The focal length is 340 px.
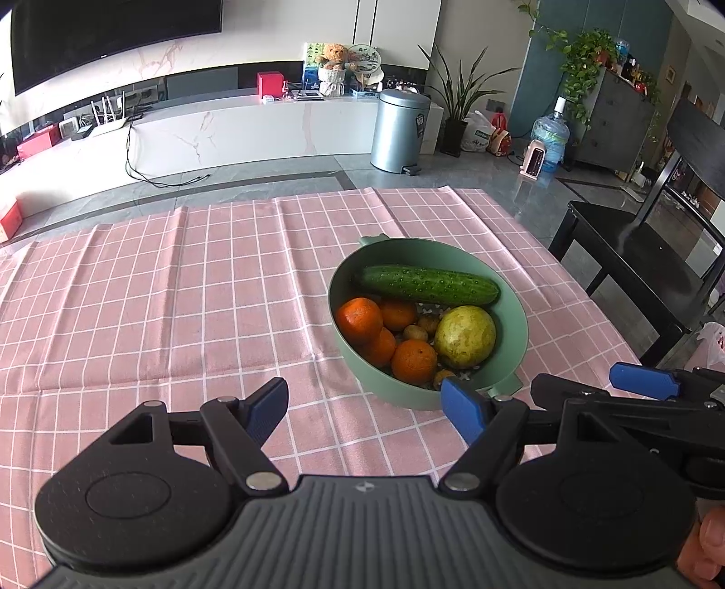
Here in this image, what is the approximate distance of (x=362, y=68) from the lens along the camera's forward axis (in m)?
1.508

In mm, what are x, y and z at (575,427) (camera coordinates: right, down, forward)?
(56, 33, 72)

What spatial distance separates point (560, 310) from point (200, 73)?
1894 millimetres

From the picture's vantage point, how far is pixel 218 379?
0.312m

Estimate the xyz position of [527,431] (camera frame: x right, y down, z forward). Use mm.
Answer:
(48, 38, 86)

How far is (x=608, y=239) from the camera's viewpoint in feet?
1.929

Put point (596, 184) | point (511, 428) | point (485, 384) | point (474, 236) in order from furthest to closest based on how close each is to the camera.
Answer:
1. point (596, 184)
2. point (474, 236)
3. point (485, 384)
4. point (511, 428)

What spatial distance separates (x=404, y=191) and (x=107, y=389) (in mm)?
584

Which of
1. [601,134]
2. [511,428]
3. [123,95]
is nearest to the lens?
[511,428]

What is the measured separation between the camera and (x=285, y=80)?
4.705ft

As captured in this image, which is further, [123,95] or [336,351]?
[123,95]

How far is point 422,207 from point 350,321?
37.1 centimetres

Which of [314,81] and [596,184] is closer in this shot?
[314,81]

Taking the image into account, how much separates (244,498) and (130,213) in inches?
61.24

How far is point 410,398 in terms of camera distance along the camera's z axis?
0.845ft

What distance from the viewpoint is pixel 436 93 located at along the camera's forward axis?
1759 mm

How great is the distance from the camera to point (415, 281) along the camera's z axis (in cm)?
33.7

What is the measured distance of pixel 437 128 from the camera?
173.0 cm

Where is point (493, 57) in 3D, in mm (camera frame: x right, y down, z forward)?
(851, -1621, 1672)

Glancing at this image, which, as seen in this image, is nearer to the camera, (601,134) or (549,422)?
(549,422)

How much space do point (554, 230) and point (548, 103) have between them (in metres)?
1.379

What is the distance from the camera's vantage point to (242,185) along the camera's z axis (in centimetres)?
138.1

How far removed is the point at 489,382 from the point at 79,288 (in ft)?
1.778
